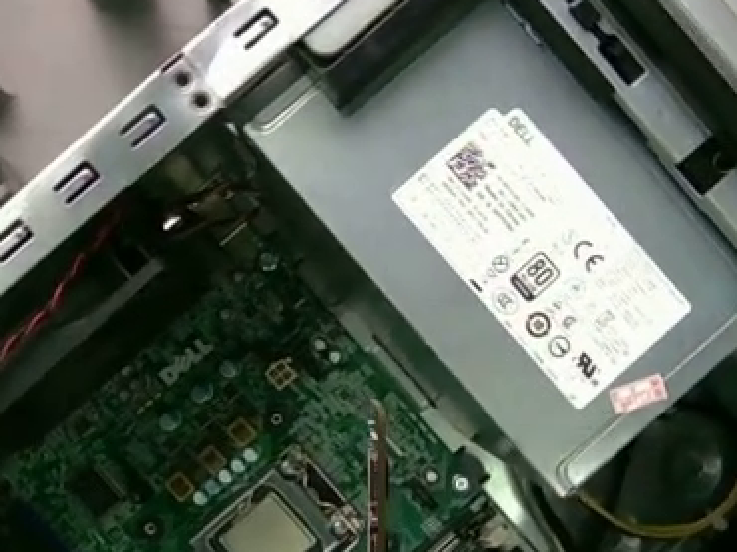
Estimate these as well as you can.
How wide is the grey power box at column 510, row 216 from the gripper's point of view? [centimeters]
approx. 8.0 centimeters

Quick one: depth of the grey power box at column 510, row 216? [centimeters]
approx. 21.5 centimeters

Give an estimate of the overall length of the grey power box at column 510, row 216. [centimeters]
approx. 11.7 centimeters

